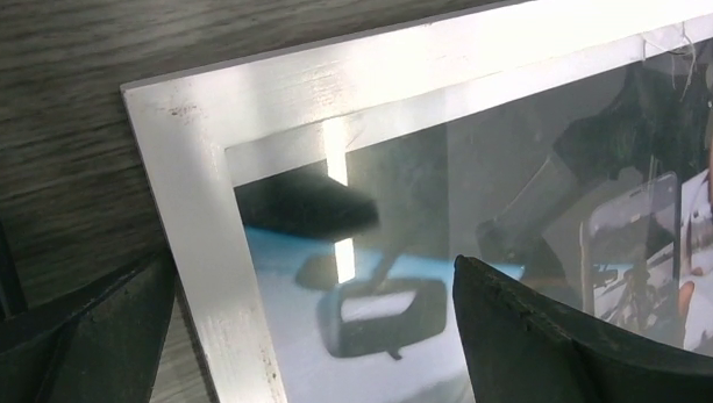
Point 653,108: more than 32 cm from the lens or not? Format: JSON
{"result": false}

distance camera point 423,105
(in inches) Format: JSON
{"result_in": 6.6}

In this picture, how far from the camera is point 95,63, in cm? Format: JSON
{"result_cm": 12.4}

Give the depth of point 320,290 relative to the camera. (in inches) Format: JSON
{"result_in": 6.6}

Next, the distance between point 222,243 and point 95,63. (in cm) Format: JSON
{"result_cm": 5.9}

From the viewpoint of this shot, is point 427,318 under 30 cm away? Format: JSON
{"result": true}

